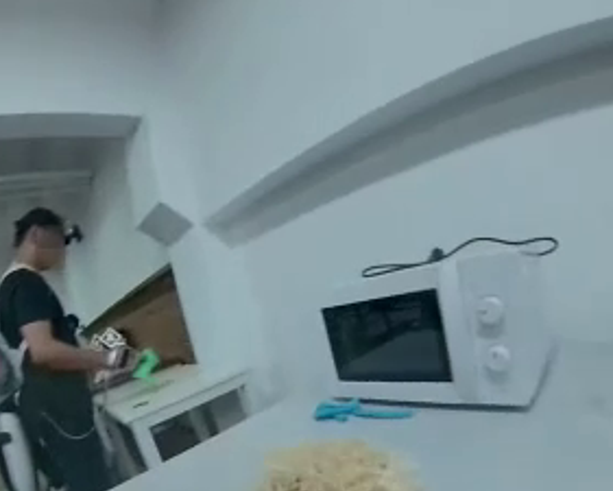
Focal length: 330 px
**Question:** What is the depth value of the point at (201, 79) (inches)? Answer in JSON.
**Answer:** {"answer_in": 62}

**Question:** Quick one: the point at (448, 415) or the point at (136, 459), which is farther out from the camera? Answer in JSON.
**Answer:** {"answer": "point at (136, 459)"}

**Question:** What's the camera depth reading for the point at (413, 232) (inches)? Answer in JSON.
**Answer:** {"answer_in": 40}

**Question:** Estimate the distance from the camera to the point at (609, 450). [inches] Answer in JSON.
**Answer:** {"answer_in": 9}

